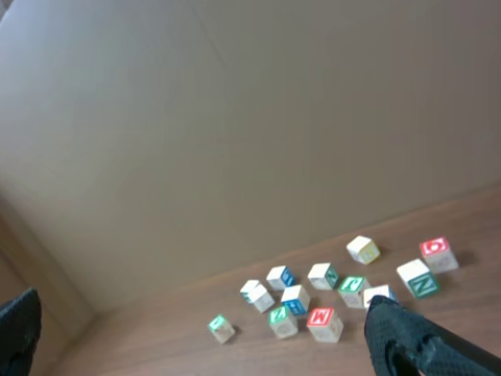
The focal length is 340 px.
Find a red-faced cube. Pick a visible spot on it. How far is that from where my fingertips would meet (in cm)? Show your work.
Where the fingertips would meet: at (202, 311), depth ~ 9.5 cm
Red-faced cube: at (439, 259), depth ~ 41.6 cm
Forward = object depth - fingertip depth = 41.6 - 9.5 = 32.1 cm
Right of the fingertips ~ 29.4 cm
Down from the fingertips ~ 5.5 cm
Straight-line distance = sqrt(forward**2 + right**2 + down**2) = sqrt(32.1**2 + 29.4**2 + 5.5**2) = 43.9 cm
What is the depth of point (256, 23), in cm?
53.5
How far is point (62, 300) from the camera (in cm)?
104.5
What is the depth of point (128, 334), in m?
0.82
